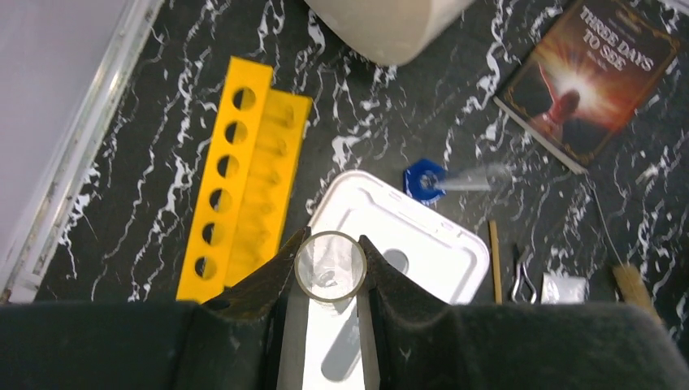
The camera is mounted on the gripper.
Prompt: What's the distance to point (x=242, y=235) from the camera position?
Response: I'd say 393mm.

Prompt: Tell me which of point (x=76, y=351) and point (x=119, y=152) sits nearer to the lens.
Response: It's point (x=76, y=351).

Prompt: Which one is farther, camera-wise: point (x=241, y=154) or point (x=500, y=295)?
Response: point (x=500, y=295)

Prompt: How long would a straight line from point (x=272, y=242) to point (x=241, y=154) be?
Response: Around 121mm, point to point.

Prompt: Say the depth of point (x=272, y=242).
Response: 400mm from the camera.

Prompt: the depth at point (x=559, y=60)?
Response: About 434mm from the camera.

